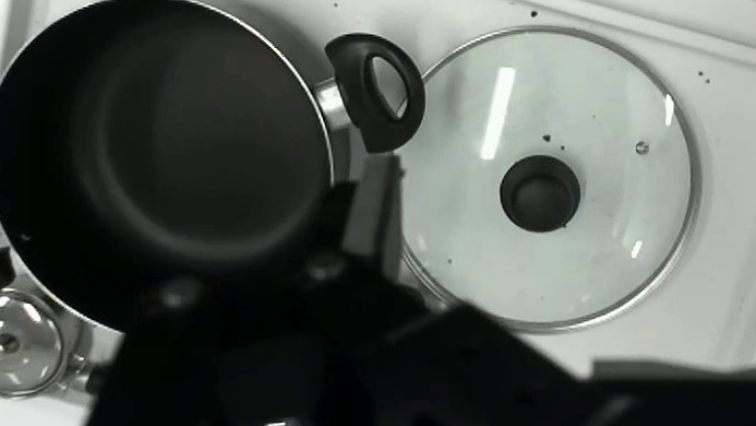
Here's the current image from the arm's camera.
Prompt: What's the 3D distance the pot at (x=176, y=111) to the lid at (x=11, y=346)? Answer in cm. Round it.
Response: 25 centimeters

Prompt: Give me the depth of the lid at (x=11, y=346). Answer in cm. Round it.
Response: 68 centimeters

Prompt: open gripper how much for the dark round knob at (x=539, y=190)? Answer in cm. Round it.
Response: 6 centimeters

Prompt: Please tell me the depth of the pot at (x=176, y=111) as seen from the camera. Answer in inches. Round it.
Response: 26 inches

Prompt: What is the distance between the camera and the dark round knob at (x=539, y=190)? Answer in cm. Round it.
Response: 61 centimeters

